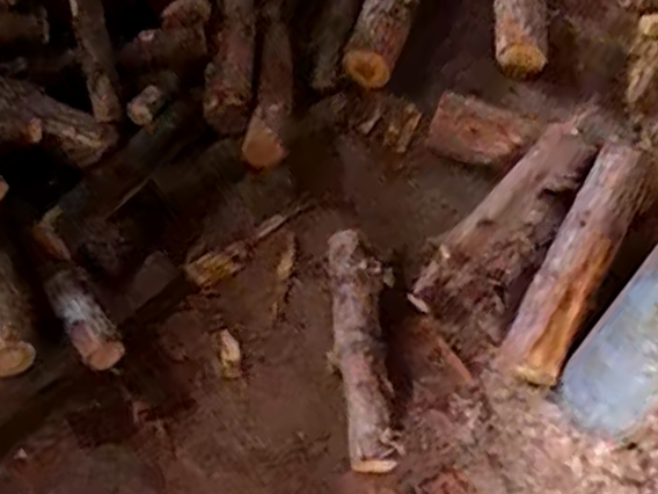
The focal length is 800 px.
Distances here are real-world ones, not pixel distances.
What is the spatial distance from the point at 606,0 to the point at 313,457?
162.1cm

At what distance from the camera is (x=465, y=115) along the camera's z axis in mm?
1764

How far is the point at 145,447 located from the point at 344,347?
40.8cm

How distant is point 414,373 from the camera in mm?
1498

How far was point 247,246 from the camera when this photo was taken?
1719mm

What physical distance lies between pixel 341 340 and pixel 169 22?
30.75 inches

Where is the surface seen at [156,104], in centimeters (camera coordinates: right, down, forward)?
(-38.0, -31.3, 176.0)

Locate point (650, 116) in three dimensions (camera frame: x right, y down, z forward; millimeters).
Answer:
(833, -338, 2053)

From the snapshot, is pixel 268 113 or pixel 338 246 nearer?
pixel 338 246

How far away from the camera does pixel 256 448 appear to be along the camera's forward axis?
1.48 metres

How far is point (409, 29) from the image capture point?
2.05 m

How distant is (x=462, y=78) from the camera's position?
2117mm

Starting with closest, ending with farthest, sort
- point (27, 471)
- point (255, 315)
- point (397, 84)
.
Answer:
point (27, 471) → point (255, 315) → point (397, 84)

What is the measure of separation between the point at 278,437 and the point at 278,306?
263 millimetres

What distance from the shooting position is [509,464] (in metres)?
1.45

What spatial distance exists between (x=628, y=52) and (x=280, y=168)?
42.01 inches

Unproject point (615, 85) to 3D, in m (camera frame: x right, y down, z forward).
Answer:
(0.757, -0.426, 2.092)

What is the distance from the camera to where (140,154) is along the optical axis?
5.737 ft

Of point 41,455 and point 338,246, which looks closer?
point 41,455

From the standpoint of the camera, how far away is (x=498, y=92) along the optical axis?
2095 millimetres

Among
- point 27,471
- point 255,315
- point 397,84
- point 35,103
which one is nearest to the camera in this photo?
point 27,471

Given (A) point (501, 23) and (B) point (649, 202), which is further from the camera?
(A) point (501, 23)

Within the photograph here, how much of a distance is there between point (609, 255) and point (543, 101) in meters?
0.68
